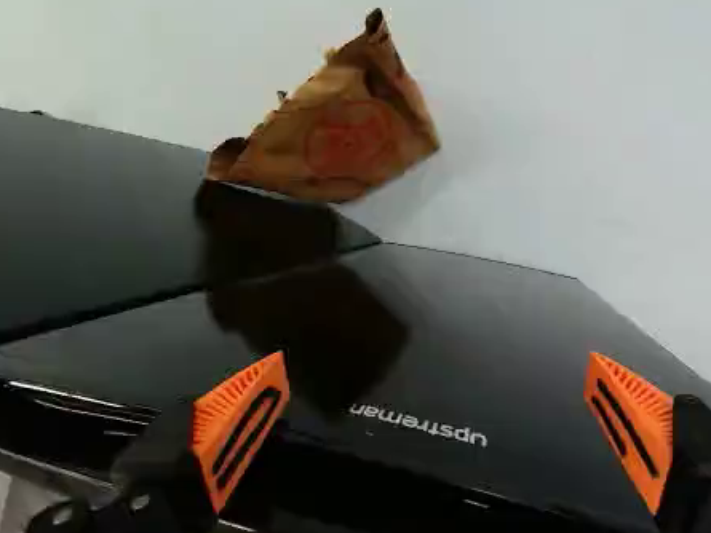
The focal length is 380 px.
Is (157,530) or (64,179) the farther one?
(64,179)

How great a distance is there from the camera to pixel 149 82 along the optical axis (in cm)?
115.9

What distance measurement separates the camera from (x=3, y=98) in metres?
1.340

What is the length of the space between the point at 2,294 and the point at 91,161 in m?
0.316

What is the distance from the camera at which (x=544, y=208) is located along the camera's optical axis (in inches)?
32.20

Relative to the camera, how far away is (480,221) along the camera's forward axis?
0.873m

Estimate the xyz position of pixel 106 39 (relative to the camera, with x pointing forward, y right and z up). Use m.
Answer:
(1.182, -0.661, 0.615)

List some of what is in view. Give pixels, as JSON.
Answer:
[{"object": "black fridge", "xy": [521, 335]}]

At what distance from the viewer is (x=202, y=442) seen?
130 mm

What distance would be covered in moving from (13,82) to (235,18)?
76.3cm

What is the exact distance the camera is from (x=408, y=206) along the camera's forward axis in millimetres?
937

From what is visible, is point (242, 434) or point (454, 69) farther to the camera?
point (454, 69)

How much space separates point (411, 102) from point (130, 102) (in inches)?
33.67

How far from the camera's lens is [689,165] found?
698 millimetres

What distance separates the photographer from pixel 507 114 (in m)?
0.827

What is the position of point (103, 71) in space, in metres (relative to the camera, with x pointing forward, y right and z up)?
(1.205, -0.681, 0.537)

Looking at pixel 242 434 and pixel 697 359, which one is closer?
pixel 242 434

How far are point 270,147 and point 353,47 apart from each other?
22.1 cm
